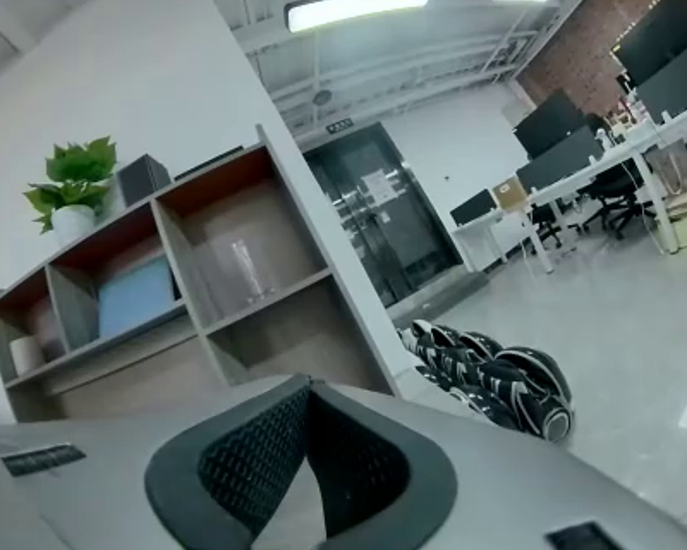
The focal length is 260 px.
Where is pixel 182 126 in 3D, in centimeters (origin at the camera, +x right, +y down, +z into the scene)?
(-42.4, -38.8, 53.7)

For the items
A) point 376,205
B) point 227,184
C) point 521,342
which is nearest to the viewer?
point 227,184

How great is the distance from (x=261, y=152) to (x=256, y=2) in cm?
182.4

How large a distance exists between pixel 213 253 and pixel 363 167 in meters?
3.16

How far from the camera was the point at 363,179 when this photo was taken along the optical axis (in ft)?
10.82

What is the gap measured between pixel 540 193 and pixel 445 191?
159.3cm

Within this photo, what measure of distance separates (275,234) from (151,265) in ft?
0.97

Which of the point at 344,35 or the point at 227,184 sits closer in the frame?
the point at 227,184

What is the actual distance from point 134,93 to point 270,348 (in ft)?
2.77

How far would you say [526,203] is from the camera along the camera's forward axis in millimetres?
1987

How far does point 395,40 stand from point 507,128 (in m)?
2.42

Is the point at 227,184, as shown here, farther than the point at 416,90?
No

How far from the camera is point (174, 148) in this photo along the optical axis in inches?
20.95

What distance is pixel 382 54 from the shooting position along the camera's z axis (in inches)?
87.14

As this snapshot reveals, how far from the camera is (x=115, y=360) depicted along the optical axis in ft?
1.54

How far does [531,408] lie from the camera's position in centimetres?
77.0

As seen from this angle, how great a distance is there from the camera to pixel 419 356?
1497 millimetres

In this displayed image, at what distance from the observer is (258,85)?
571 mm

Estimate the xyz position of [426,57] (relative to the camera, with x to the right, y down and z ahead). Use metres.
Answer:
(1.071, -2.519, 2.403)

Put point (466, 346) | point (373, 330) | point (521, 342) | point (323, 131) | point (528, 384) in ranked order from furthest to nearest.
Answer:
point (323, 131)
point (521, 342)
point (466, 346)
point (528, 384)
point (373, 330)

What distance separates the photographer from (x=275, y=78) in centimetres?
186.1

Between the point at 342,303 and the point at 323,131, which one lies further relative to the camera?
the point at 323,131

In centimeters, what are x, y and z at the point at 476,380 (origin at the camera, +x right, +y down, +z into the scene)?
(53.6, 43.1, 98.7)
